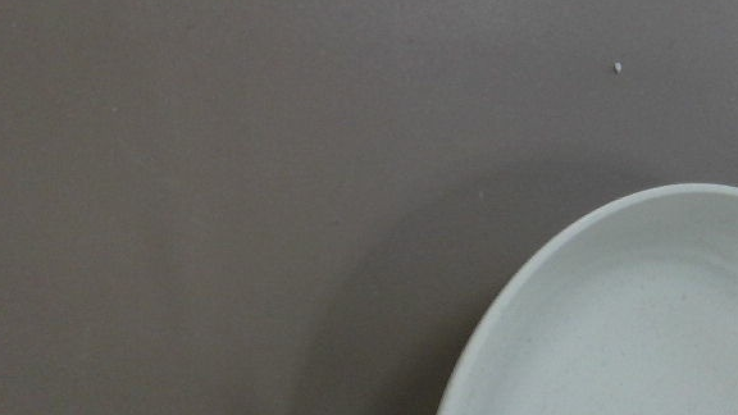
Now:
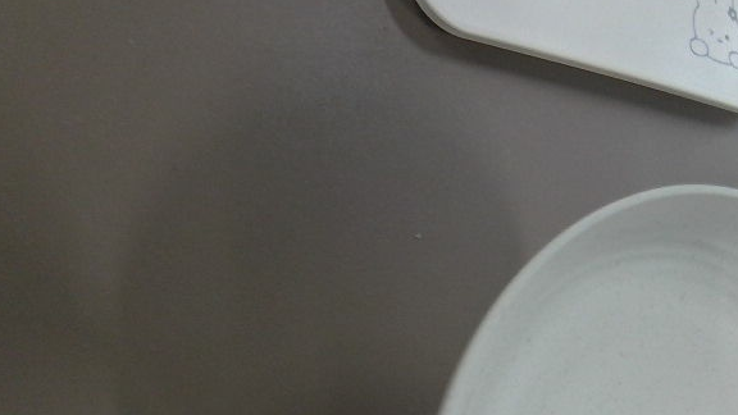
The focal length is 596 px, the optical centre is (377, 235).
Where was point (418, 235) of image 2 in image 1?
out of view
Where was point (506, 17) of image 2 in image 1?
out of view
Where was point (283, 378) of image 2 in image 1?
out of view
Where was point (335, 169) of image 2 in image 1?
out of view
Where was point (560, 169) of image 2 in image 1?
out of view
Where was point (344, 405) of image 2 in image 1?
out of view
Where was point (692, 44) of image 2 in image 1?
out of view
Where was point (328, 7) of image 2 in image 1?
out of view
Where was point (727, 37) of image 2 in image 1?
out of view
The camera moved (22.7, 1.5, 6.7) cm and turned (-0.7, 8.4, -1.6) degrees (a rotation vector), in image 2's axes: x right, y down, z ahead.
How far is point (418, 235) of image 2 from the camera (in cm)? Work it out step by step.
Same point in image 1: out of view, so can't triangulate
Estimated depth ≈ 27.4 cm
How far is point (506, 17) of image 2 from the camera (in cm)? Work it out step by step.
Same point in image 1: out of view, so can't triangulate
Estimated depth ≈ 31.2 cm
